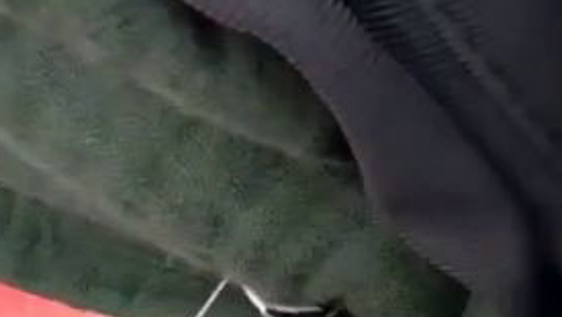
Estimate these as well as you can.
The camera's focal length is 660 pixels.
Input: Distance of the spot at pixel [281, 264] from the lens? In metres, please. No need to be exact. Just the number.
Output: 0.09
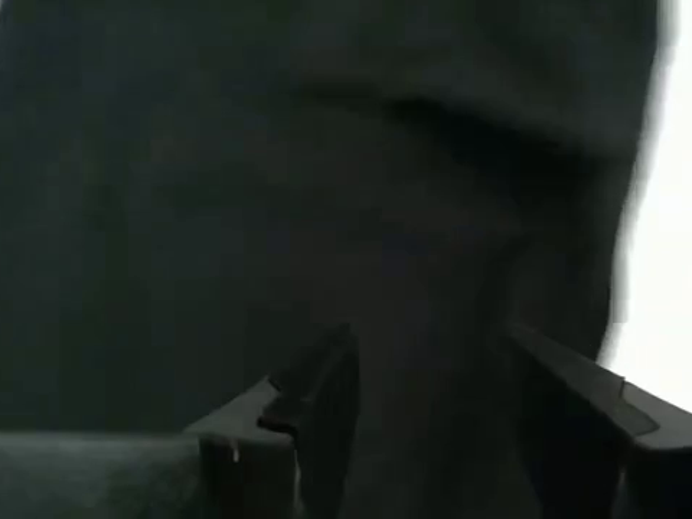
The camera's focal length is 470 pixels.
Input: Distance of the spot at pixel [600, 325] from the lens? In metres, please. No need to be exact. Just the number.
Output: 0.16
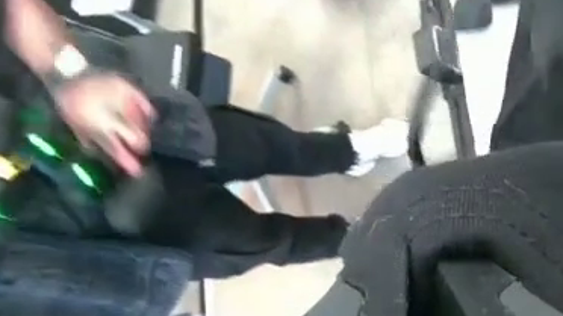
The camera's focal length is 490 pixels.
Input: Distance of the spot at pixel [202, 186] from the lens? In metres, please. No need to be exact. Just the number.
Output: 1.11
